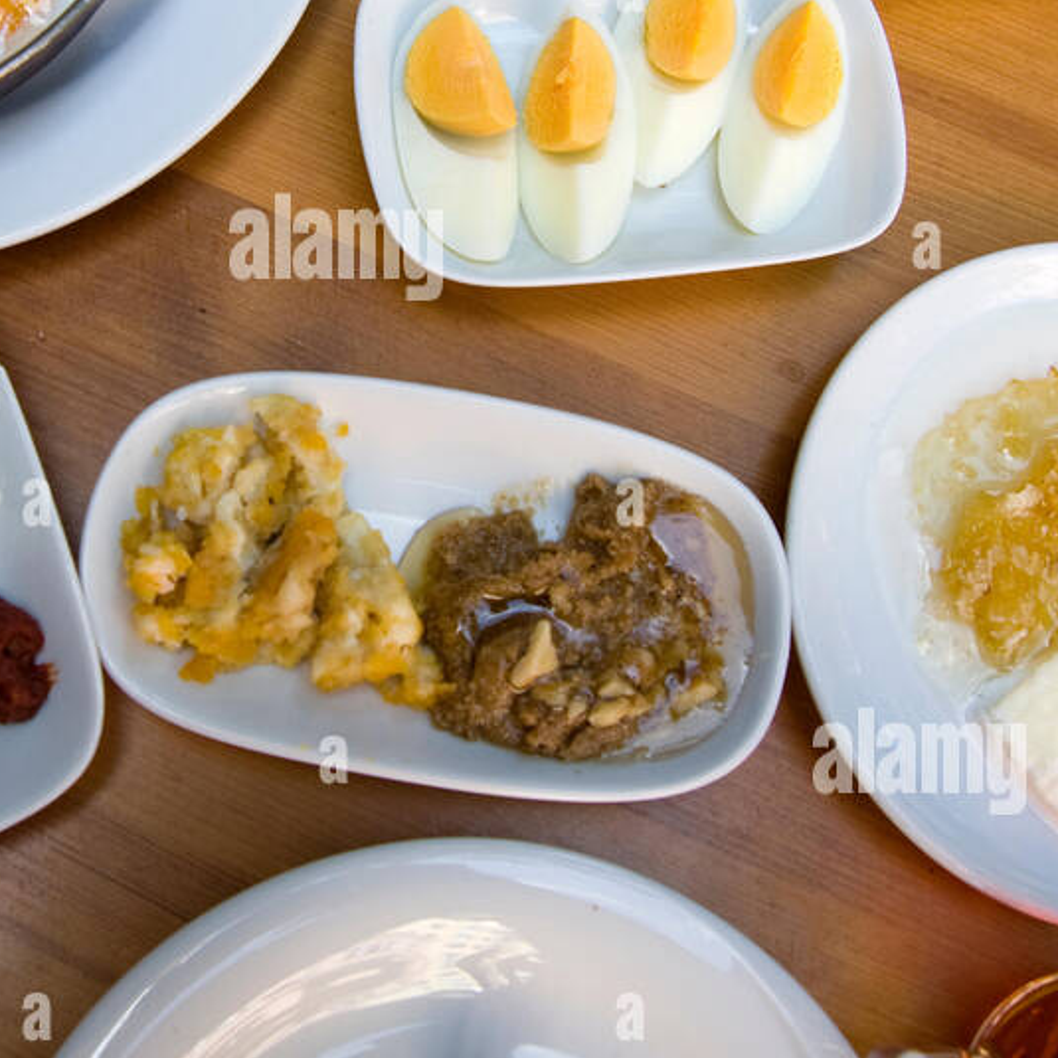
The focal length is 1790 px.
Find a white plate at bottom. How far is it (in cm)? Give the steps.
Position in the image: (455, 993)
Opposite edges: (107, 993), (801, 993)
Span in the image = 801 - 107 = 694 px
Real span ≈ 15.2 cm
Depth = focal length · real span / span in the image = 1790 · 15.2 / 694 = 39.2 cm
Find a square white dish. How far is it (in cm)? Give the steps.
Position in the image: (396, 497)
Opposite edges: (88, 532), (788, 625)
Span in the image = √((788 - 88)² + (625 - 532)²) = 706 px
Real span ≈ 17.3 cm
Depth = focal length · real span / span in the image = 1790 · 17.3 / 706 = 43.9 cm
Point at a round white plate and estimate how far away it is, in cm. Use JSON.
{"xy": [127, 40], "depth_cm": 49.2}
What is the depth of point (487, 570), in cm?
44.7
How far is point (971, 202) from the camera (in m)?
0.503
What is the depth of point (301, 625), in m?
0.430
